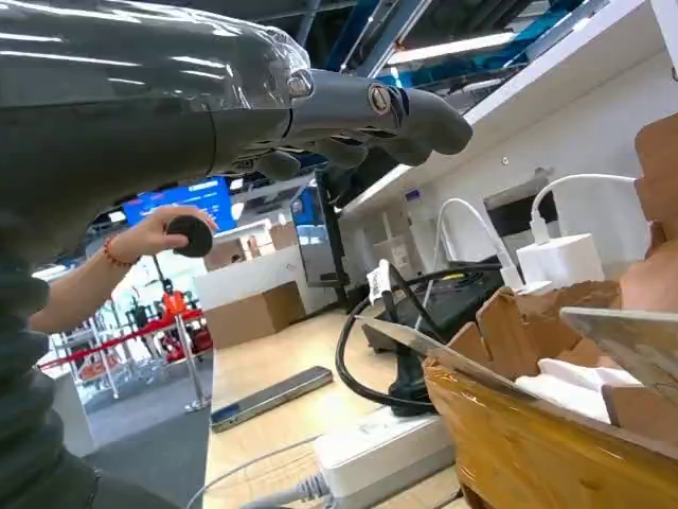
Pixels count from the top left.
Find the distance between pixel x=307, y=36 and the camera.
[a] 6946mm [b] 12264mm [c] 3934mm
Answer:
[c]
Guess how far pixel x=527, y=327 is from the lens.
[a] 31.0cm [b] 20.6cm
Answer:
[b]
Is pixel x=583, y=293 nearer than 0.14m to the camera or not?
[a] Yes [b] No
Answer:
[b]
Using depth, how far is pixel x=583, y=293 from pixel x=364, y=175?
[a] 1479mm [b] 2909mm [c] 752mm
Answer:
[c]
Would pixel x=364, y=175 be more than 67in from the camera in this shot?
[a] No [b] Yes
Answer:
[a]
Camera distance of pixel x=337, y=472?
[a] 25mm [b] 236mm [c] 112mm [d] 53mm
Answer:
[b]
